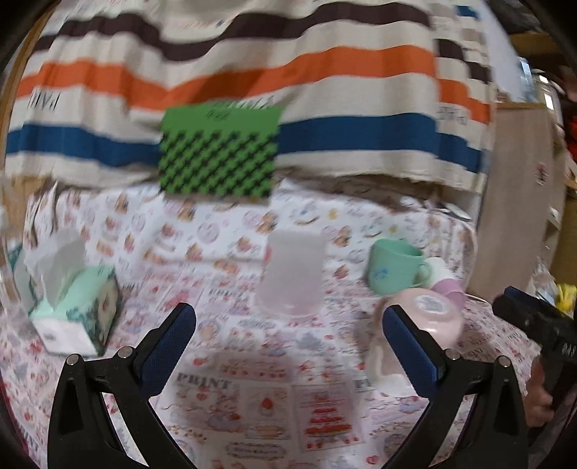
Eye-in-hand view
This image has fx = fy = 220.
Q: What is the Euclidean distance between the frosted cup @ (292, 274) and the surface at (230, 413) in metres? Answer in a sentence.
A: That's roughly 0.182 meters.
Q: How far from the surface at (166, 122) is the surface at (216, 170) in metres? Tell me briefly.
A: ~0.109 meters
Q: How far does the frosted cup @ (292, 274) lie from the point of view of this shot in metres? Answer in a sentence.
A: The depth is 0.280 meters.
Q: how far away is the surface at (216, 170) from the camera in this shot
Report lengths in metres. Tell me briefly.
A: Around 0.291 meters.
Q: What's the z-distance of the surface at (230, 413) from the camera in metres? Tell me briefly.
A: Close to 0.140 meters.
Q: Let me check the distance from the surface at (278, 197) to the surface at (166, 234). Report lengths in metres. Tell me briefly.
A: 0.195 meters or so.
